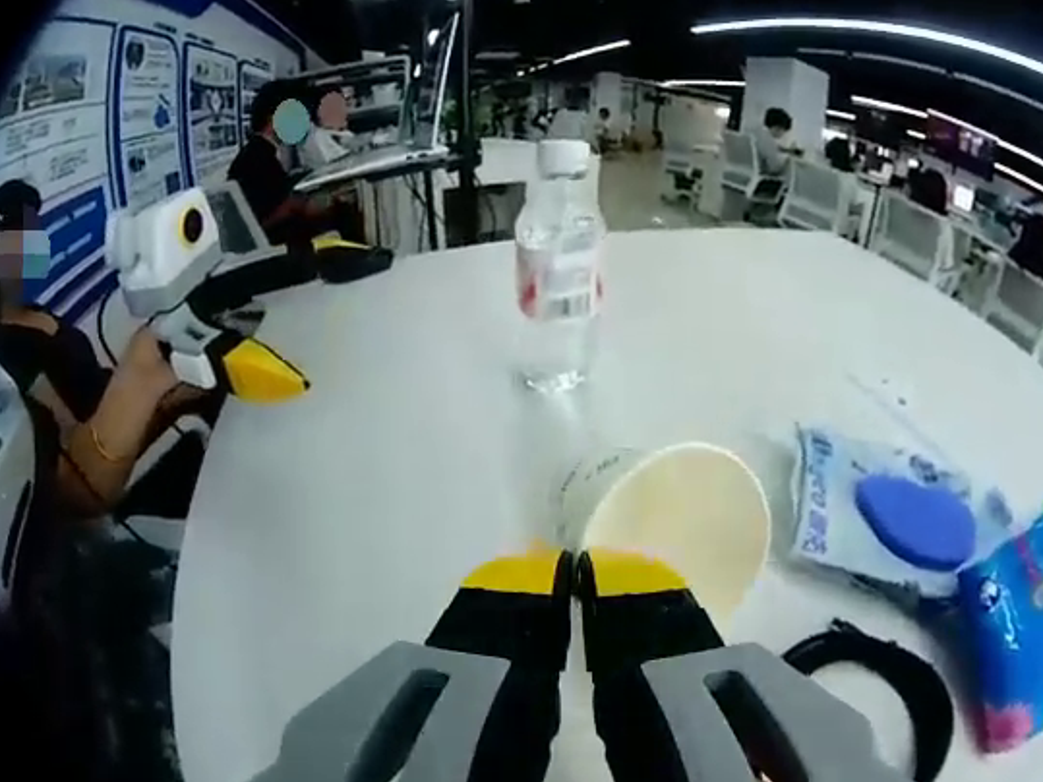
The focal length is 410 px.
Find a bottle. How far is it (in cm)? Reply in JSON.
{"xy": [558, 229], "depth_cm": 23.8}
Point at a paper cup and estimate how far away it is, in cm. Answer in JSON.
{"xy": [687, 506], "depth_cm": 12.2}
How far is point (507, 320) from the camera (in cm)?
40.5
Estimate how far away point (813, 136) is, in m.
4.013
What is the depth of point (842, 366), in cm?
36.0
